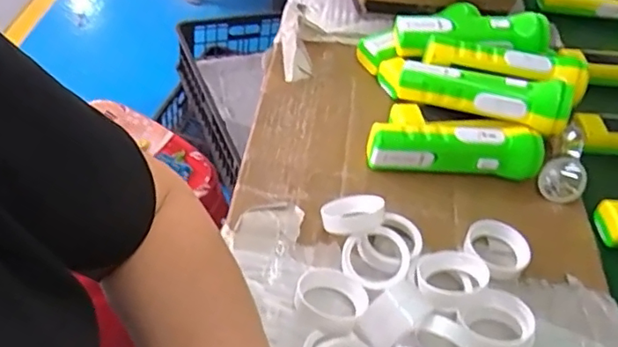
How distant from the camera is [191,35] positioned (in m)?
1.355

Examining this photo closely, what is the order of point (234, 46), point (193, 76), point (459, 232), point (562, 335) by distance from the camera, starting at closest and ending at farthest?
point (562, 335) → point (459, 232) → point (193, 76) → point (234, 46)

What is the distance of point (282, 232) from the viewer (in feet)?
1.511

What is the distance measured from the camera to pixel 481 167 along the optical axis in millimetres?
521

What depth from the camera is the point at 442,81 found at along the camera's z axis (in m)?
0.527

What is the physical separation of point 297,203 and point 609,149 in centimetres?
34.1

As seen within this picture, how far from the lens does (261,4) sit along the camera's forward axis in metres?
1.883

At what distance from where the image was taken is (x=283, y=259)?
445 mm

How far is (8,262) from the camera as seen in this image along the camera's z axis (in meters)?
0.216

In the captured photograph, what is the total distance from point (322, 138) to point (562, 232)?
0.800ft

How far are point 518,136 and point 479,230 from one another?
100mm

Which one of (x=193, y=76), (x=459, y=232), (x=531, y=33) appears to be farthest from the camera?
(x=193, y=76)

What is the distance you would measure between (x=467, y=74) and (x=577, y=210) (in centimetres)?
16.3

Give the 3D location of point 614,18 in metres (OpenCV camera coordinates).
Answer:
(0.409, -0.208, 0.747)

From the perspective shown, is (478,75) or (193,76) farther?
(193,76)

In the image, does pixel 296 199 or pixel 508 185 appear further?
pixel 508 185

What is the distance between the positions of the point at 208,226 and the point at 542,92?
334 millimetres

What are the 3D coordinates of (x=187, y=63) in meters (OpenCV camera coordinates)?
(-0.292, -0.262, 1.336)

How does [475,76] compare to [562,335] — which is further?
[475,76]

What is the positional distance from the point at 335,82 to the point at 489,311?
0.304 meters

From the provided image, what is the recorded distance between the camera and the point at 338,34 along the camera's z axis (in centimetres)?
64.9

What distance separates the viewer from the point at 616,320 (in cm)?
44.3

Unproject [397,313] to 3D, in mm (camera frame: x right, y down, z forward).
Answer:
(60, 96, 382)
